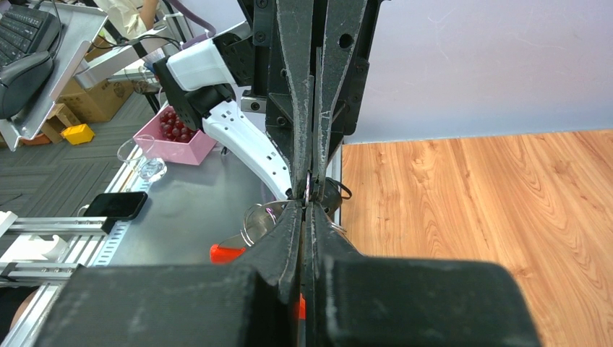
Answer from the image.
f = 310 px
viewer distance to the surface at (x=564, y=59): 60.3 centimetres
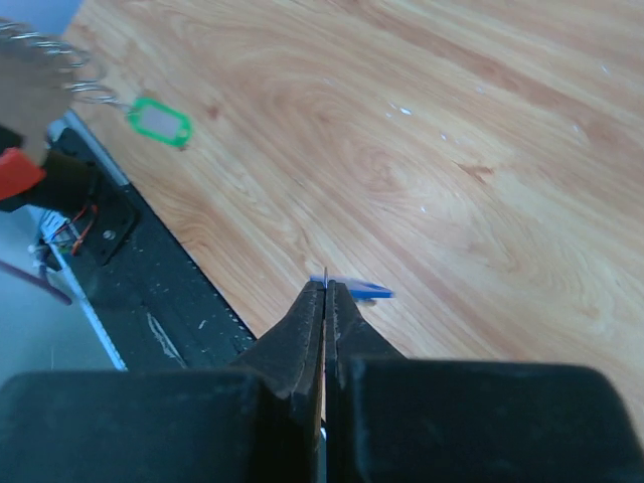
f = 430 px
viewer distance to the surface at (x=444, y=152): 30.3 centimetres
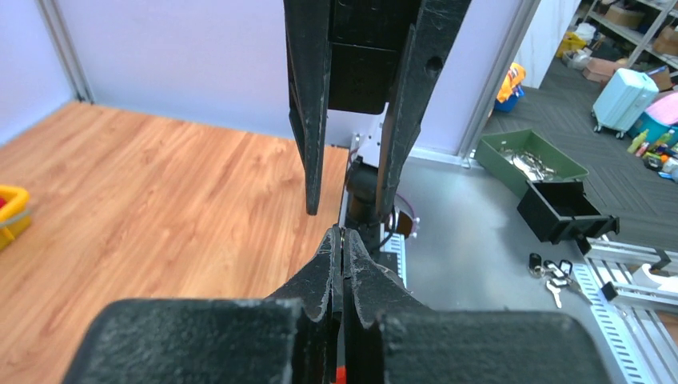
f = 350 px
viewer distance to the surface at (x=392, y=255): 63.4 centimetres
